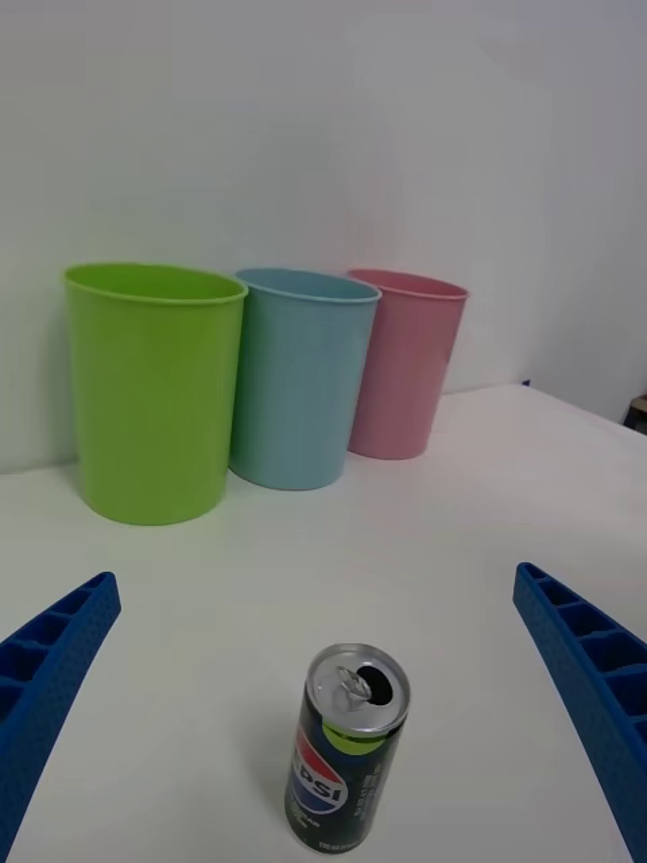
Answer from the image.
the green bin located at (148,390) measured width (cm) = 14.5
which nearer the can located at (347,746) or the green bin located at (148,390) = can
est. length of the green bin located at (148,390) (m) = 0.269
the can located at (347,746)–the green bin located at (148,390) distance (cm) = 32.1
